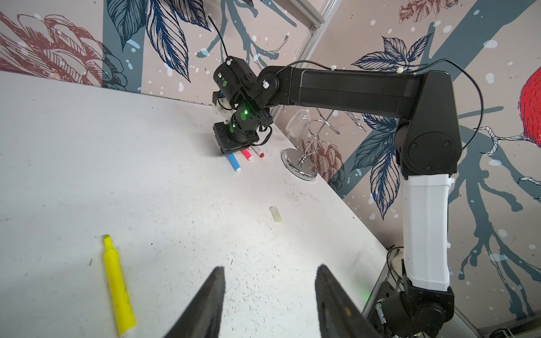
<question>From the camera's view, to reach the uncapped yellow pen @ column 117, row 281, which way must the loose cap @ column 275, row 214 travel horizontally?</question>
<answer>Left</answer>
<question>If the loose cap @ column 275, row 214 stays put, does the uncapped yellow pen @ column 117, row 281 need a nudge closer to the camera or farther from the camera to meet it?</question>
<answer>Farther</answer>
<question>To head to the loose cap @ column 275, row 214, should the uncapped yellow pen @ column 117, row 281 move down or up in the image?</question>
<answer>Up</answer>
